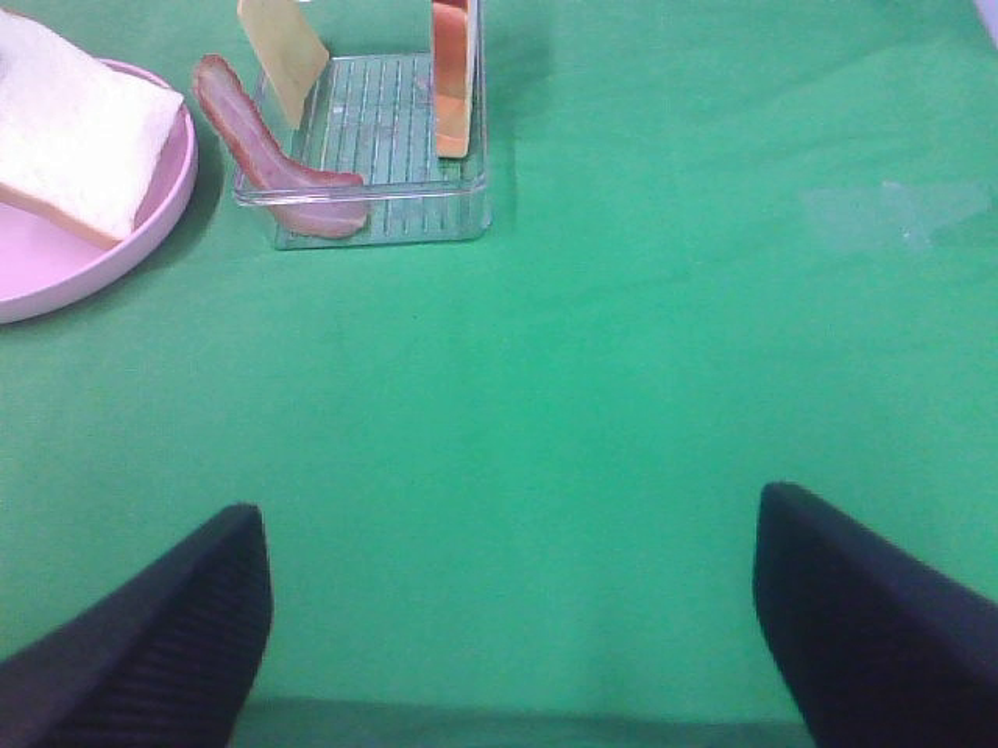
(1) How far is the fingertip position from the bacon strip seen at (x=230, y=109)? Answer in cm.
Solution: The bacon strip seen at (x=230, y=109) is 33.5 cm away.
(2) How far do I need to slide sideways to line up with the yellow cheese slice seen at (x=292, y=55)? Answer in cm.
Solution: I'd say 11.7 cm to the left.
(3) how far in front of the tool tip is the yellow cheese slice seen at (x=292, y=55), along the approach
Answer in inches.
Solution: Close to 16.2 in.
